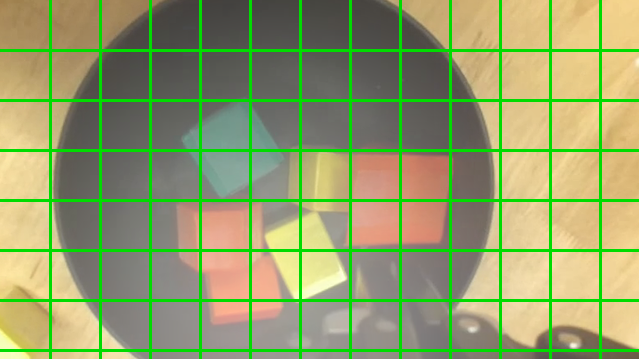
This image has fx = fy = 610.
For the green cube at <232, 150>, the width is 0.03 m.
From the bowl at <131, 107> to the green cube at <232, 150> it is 0.04 m.
